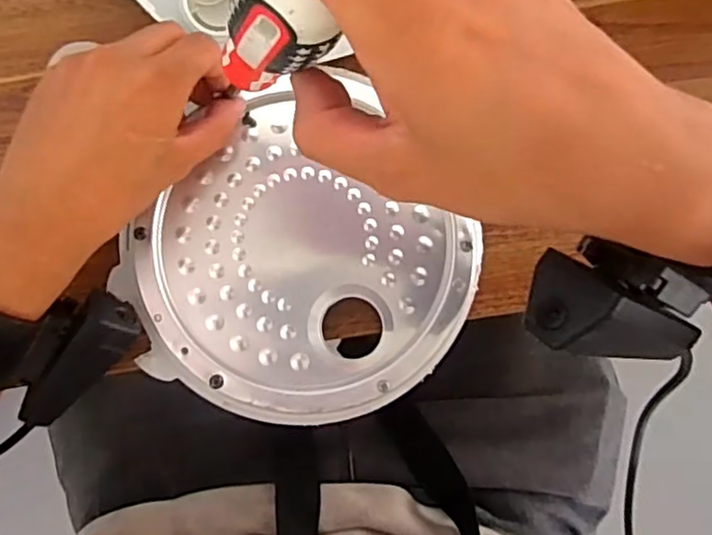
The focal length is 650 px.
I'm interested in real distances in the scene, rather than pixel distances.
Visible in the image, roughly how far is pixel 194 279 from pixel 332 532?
0.216 m

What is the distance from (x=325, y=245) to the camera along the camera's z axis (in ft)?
1.186

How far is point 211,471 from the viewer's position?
502mm

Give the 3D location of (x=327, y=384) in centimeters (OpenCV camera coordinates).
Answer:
(-1.7, 6.2, 35.1)

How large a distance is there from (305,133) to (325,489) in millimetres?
331

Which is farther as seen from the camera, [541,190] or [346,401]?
[346,401]

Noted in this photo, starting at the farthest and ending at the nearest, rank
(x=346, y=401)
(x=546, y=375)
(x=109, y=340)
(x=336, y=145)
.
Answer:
(x=546, y=375)
(x=346, y=401)
(x=109, y=340)
(x=336, y=145)

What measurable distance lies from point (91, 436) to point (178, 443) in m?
0.069

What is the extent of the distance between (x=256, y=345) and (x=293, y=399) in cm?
3.5

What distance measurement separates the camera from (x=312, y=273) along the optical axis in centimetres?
36.1

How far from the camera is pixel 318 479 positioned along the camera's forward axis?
0.471 m

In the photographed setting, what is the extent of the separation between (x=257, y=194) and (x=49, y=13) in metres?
0.166

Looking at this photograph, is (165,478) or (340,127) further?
(165,478)

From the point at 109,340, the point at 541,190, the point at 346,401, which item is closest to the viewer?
the point at 541,190

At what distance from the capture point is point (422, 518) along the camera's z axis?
476 millimetres

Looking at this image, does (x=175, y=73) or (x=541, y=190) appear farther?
(x=175, y=73)

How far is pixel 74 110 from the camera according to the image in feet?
0.875

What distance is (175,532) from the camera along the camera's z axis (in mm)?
457

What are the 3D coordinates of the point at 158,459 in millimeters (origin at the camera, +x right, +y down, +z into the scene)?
(-157, 151, 506)

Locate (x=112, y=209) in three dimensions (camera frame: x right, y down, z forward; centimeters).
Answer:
(-11.1, -2.6, 28.5)

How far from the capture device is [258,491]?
0.467 meters

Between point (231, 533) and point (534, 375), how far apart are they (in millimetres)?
265

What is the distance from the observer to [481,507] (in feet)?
1.640
